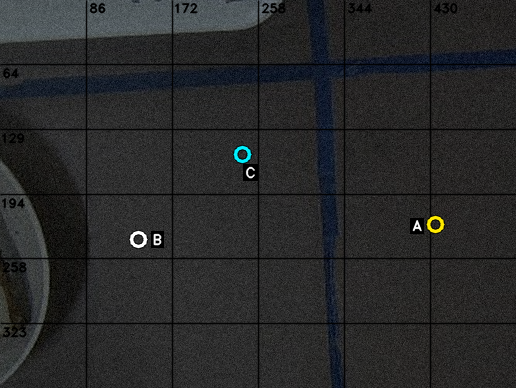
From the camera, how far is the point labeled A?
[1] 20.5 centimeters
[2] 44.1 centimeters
2
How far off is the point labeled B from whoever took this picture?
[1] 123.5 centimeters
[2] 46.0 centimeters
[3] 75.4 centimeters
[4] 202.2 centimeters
2
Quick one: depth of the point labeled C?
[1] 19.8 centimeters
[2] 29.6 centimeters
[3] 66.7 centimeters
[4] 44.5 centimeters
4
